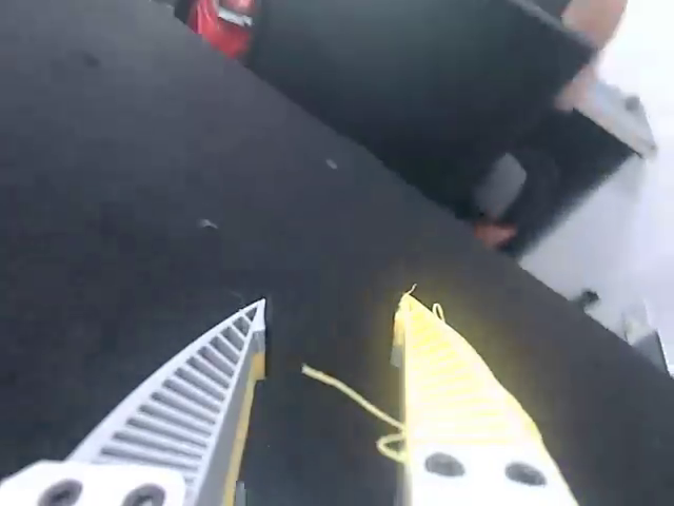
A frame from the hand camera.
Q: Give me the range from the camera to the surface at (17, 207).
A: 26.6 centimeters.
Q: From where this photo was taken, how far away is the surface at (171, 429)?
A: 8.5 centimeters.
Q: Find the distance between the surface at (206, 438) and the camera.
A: 8.4 centimeters.
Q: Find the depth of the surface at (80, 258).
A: 25.9 centimeters.
